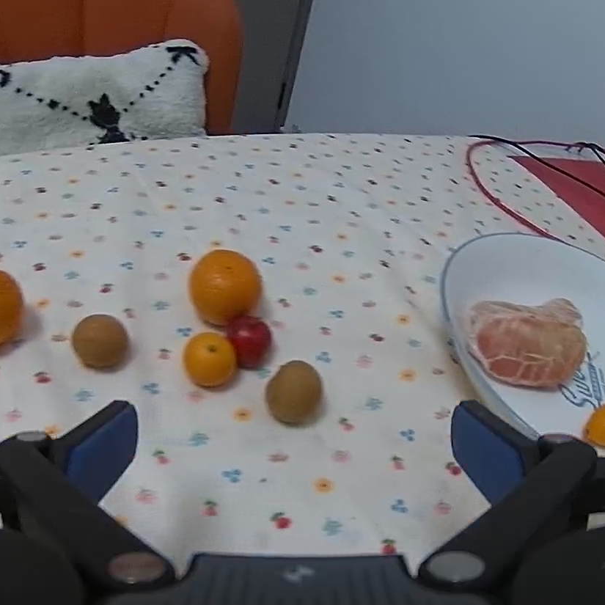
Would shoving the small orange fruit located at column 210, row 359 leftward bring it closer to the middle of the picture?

no

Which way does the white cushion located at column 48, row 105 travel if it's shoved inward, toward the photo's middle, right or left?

right

